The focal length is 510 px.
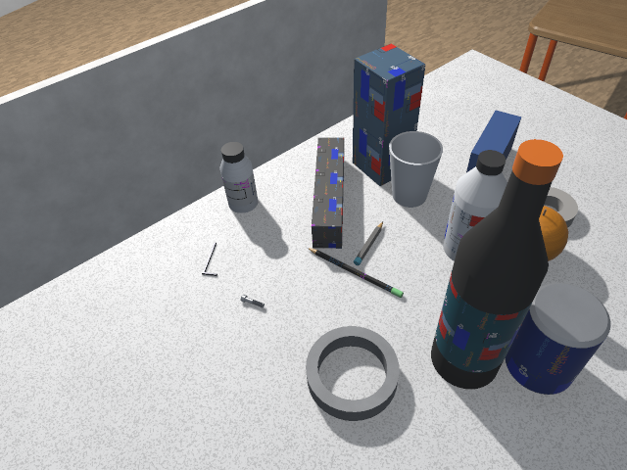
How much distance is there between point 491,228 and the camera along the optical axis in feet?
1.350

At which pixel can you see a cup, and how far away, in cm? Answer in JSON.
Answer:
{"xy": [409, 174], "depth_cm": 68.9}

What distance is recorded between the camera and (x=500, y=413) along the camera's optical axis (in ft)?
1.772

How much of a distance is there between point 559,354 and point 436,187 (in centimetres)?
34.4

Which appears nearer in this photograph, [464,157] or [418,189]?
[418,189]

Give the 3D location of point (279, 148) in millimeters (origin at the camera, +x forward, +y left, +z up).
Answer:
(1209, 80, 206)

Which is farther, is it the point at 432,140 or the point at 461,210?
the point at 432,140

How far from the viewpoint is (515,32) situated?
8.513 ft

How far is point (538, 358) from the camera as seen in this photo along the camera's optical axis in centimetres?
50.9

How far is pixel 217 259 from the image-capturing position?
27.42 inches

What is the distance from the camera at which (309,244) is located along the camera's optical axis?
0.708 m

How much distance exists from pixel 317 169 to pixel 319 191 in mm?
45

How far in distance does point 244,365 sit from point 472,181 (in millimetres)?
340

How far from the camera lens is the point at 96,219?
3.241 ft

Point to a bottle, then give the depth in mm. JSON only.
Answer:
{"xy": [496, 274], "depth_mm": 417}

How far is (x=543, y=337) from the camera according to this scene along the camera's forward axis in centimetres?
48.6

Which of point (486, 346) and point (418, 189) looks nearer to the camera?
point (486, 346)

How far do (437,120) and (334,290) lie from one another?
0.397 metres

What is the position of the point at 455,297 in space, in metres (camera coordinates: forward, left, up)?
(0.472, -0.131, -0.058)
